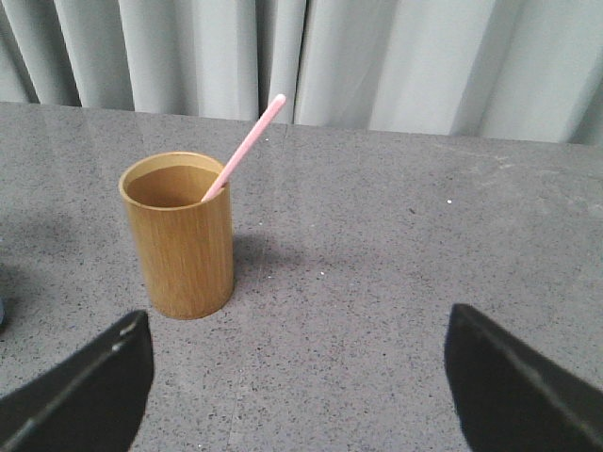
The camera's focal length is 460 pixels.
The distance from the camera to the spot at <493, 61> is 25.8 inches.
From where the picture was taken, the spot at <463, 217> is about 21.8 inches away.
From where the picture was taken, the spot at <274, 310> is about 17.0 inches away.
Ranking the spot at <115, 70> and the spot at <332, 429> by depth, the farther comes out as the spot at <115, 70>.
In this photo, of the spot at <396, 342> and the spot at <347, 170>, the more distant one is the spot at <347, 170>.
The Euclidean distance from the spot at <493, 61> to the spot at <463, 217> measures 9.9 inches.
